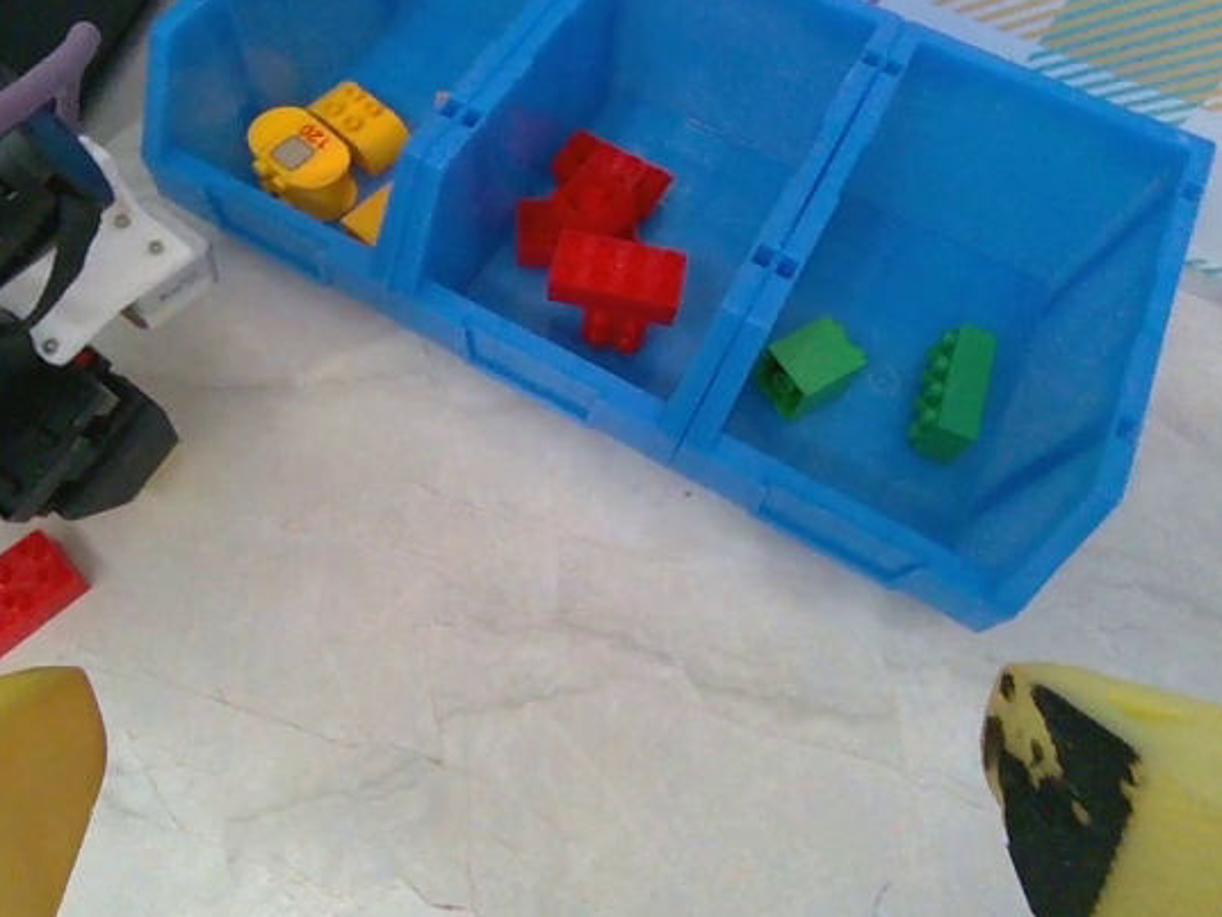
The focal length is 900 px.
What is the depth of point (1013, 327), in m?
0.487
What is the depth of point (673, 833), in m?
0.370
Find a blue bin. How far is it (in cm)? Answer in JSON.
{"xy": [988, 197], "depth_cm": 47.8}
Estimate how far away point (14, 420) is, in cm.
34.4
